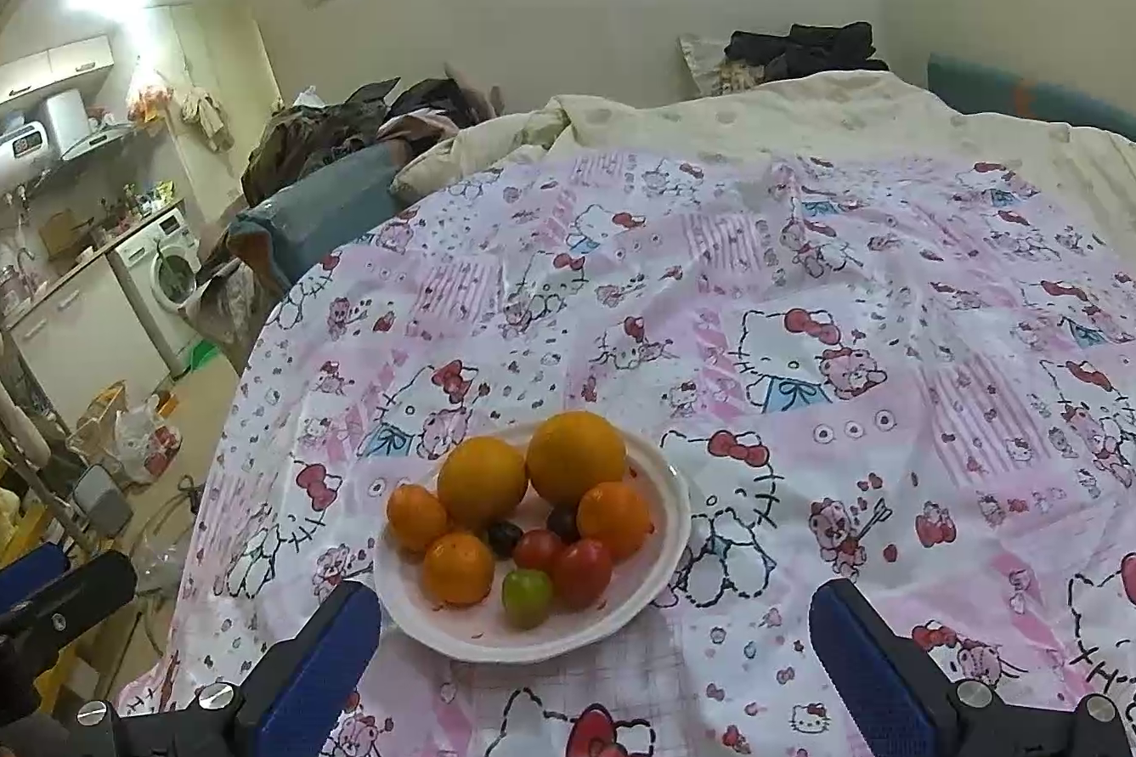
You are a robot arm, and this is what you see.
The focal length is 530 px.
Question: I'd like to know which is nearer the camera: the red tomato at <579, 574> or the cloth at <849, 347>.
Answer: The nearer one is the red tomato.

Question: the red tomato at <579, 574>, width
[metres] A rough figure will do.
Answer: I'd put it at 0.04 m.

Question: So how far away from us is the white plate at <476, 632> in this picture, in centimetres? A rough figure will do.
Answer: 27 cm, roughly.

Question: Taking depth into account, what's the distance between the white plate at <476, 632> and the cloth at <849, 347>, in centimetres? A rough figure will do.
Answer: I'd say 34 cm.

